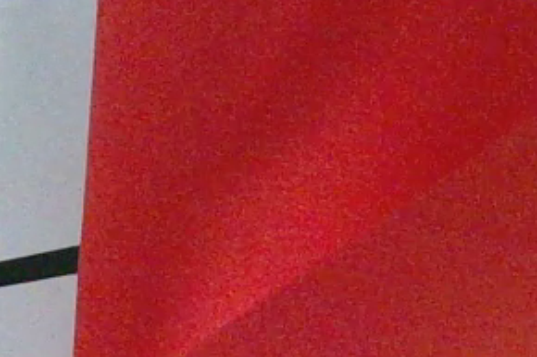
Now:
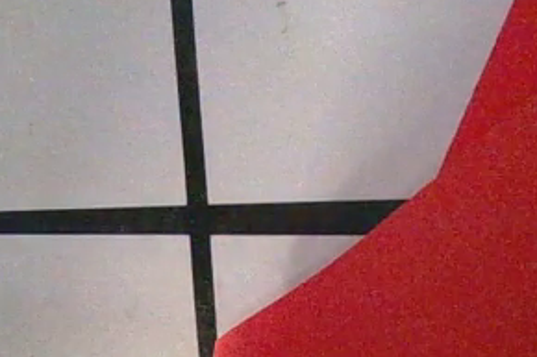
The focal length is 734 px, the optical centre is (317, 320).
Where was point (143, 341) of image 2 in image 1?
out of view
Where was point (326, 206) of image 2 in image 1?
[27, 257]
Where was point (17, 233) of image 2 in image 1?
out of view
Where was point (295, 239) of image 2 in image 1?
[12, 286]
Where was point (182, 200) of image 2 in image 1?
out of view
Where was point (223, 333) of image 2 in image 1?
out of view
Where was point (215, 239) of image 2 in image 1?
out of view
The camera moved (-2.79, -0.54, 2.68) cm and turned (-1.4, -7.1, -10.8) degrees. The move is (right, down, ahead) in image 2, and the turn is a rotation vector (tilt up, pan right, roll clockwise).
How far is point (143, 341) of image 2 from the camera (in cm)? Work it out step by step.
In image 1: out of view, so can't triangulate
Estimated depth ≈ 11.0 cm
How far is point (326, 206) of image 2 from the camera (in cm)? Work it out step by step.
In image 1: (27, 257)
Lens distortion: small
Without the rotation = (27, 257) rotated by (1.4, 7.1, 10.8) degrees = (144, 199)
Parallax in x = 144 - 326 = -182 px
Pixels from centre = 144 - 317 = -173 px
Depth = (focal length * move right - pixels from centre * move ahead) / parallax = (734 * (-2.79) - (-173) * 2.68) / (-182) = (-2047.86 - (-463.64)) / (-182) = -1584.22 / (-182) = 8.7 cm
